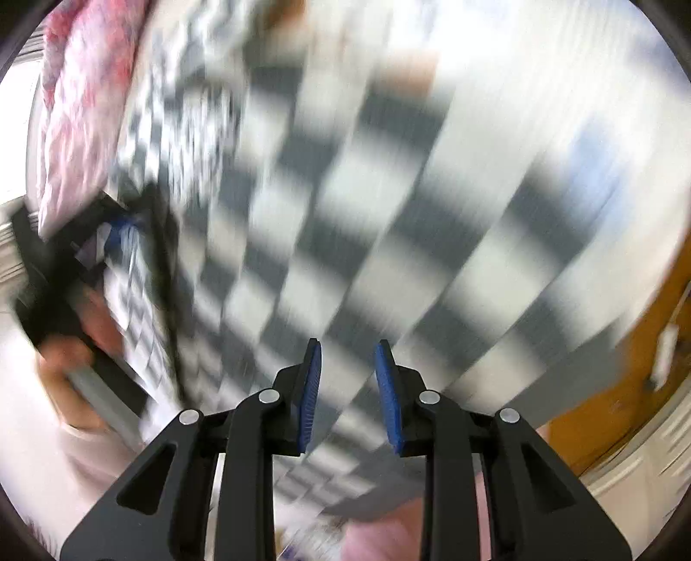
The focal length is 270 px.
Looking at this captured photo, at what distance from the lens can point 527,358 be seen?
0.175m

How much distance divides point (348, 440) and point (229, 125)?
39.9 centimetres

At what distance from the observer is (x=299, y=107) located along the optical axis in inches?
7.23

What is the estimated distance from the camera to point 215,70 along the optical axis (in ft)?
0.669

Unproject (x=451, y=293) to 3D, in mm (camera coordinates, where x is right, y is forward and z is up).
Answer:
(79, 188, -9)

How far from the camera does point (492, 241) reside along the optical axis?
0.529 ft

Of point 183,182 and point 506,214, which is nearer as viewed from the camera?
point 506,214

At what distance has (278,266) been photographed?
252mm

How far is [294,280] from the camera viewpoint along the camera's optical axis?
249 mm

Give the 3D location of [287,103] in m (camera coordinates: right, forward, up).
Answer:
(-0.049, 0.187, 0.152)

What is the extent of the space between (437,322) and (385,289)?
50mm

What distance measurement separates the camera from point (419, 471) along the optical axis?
0.917 feet

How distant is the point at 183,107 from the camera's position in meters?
0.243

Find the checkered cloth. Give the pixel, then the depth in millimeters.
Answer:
(345,215), 203 millimeters

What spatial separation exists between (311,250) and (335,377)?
136 mm

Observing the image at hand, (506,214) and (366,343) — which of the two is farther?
(366,343)

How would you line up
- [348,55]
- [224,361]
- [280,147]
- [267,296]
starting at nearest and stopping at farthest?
[348,55]
[280,147]
[267,296]
[224,361]

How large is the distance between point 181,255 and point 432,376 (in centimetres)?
36.1
